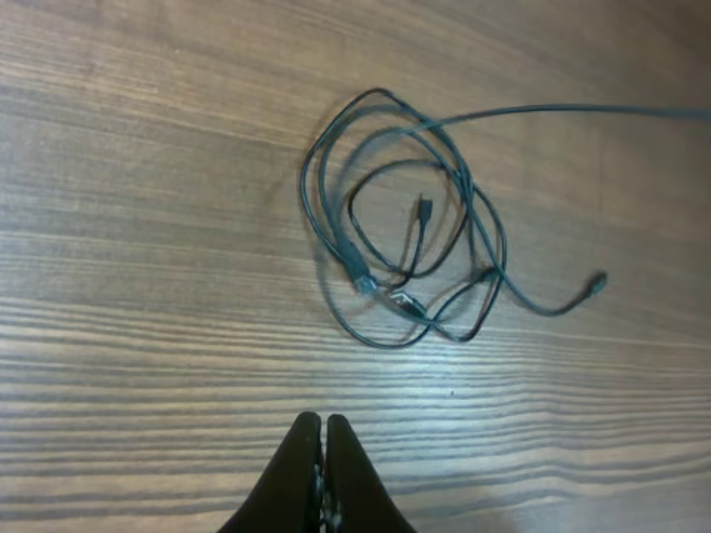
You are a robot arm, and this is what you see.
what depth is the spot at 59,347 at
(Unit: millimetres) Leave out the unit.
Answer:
258
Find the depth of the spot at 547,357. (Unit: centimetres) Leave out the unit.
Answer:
44.5
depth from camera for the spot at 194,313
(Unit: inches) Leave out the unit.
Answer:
11.7
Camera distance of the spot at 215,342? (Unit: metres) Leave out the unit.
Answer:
0.300
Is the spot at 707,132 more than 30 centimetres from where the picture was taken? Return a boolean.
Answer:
True
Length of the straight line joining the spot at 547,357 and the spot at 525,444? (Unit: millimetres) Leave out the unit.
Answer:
80
